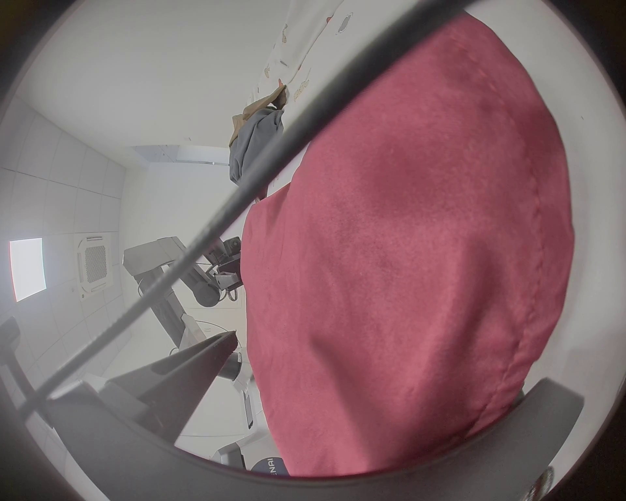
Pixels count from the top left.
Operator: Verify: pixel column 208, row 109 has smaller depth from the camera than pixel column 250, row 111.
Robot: no
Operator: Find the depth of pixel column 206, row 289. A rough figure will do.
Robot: 339 millimeters
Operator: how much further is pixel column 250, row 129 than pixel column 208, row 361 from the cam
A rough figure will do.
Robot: 359 millimeters
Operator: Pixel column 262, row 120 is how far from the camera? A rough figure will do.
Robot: 416 millimeters
